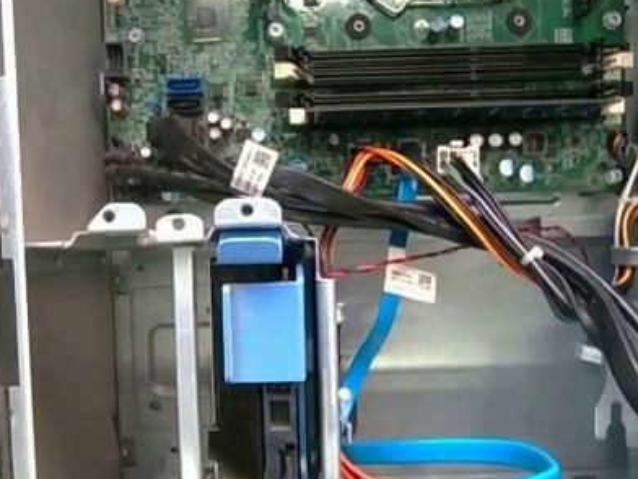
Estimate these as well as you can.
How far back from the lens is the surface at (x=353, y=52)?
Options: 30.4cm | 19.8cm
30.4cm
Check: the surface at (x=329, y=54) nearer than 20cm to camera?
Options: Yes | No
No
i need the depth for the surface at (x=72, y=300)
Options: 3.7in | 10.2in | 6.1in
10.2in
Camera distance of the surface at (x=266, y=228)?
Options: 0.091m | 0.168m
0.168m
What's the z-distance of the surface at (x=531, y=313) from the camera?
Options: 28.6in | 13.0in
13.0in
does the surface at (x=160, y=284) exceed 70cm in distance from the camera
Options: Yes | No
No
